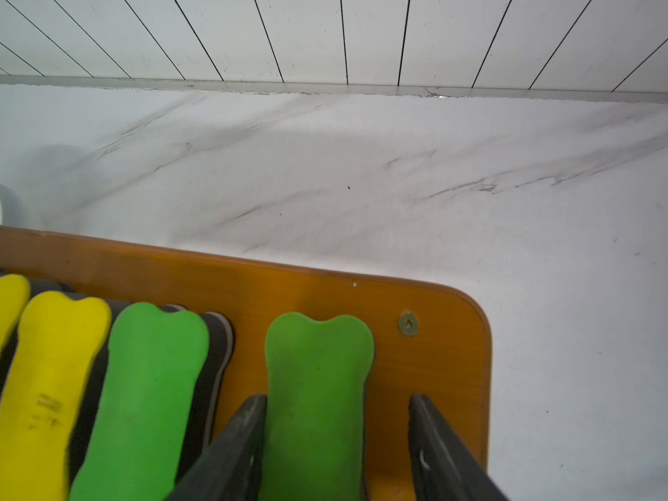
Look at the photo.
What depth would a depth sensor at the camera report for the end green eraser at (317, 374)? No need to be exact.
Maybe 9 centimetres.

